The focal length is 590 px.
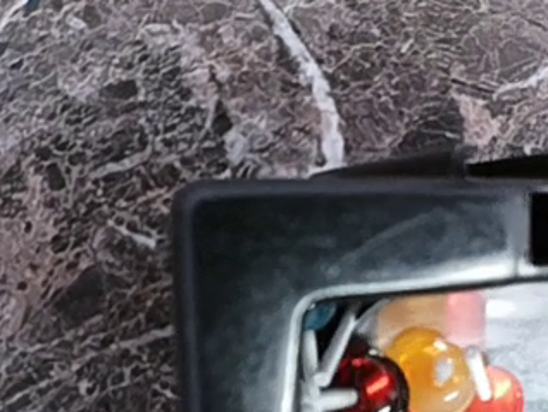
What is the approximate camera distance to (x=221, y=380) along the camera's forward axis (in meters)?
0.045

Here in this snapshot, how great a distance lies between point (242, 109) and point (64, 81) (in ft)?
0.127

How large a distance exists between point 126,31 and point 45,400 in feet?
0.269

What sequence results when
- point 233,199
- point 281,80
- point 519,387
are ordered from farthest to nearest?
point 281,80
point 519,387
point 233,199

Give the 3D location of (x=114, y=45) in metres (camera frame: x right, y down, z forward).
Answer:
(-0.034, -0.035, 0.121)

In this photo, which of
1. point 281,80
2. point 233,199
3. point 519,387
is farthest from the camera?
point 281,80

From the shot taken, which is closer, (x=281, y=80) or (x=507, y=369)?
(x=507, y=369)

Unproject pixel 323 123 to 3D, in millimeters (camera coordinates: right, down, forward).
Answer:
(11, -18, 131)

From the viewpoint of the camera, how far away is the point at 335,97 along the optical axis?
132mm

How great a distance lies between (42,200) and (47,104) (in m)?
0.021

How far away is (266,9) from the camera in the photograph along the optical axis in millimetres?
129

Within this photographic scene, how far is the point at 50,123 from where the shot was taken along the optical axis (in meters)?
0.118

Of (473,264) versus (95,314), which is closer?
(473,264)

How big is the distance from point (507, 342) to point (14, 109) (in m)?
0.112

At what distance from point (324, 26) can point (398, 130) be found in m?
0.029

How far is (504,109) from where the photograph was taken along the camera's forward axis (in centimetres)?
14.2

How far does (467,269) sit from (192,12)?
0.096m

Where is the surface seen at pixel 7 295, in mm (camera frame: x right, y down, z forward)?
(-56, 18, 115)

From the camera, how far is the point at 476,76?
0.141 m

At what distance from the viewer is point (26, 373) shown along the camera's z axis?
11.6cm

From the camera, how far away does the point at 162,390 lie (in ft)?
0.401

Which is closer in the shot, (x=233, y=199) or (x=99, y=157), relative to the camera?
(x=233, y=199)

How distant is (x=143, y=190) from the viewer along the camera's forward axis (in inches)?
4.82
